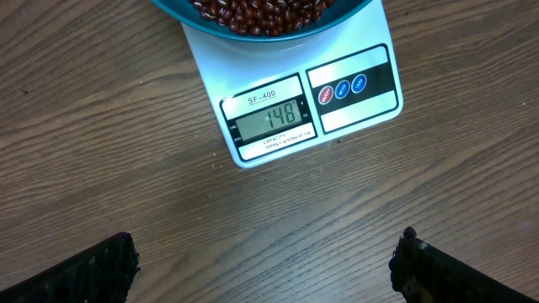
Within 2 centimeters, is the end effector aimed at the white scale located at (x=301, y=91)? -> no
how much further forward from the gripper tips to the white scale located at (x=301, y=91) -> 15.1 centimeters
